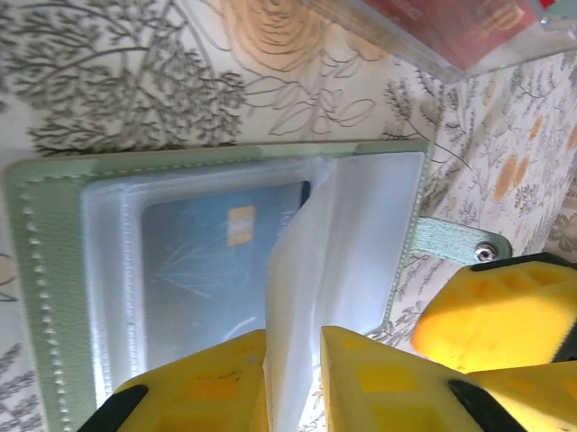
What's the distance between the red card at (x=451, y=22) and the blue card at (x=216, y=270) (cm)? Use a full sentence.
The 3D distance between the red card at (x=451, y=22) and the blue card at (x=216, y=270) comes to 11.0 cm.
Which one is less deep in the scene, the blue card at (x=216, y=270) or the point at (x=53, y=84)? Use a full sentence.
Of the blue card at (x=216, y=270) and the point at (x=53, y=84), the shallower in depth is the point at (x=53, y=84).
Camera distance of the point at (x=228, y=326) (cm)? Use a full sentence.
The depth at the point at (x=228, y=326) is 10.9 cm.
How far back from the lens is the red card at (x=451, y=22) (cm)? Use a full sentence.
Looking through the camera, the red card at (x=451, y=22) is about 11.6 cm away.
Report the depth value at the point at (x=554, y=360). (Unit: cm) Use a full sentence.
In this image, the depth of the point at (x=554, y=360) is roughly 12.6 cm.
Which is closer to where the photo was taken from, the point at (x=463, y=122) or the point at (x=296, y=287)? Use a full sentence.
Of the point at (x=463, y=122) and the point at (x=296, y=287), the shallower in depth is the point at (x=296, y=287).
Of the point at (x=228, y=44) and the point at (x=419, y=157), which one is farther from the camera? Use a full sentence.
Measured from the camera, the farther of the point at (x=419, y=157) and the point at (x=228, y=44) is the point at (x=419, y=157).
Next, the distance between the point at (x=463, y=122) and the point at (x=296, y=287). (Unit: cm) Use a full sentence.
A straight line from the point at (x=463, y=122) to the point at (x=296, y=287) would be 13.7 cm long.
